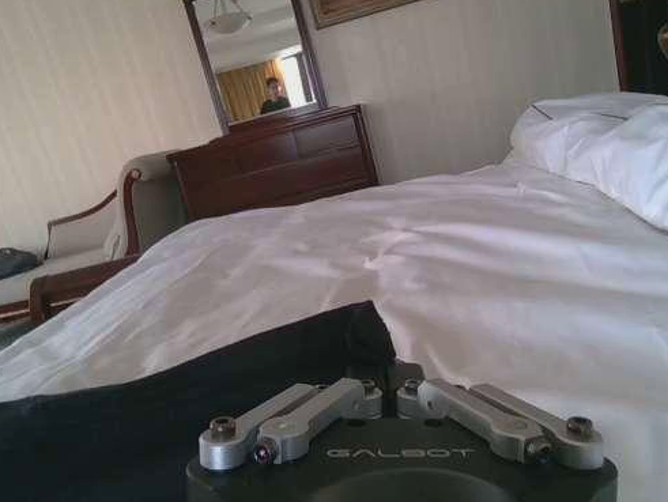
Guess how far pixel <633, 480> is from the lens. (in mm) 280 millimeters
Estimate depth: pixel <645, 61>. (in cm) 297.9 centimeters
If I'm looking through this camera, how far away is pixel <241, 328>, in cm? 67.1 centimeters
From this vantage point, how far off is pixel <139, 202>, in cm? 300.9 centimeters
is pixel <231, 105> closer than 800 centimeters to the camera yes
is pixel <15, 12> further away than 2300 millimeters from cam yes
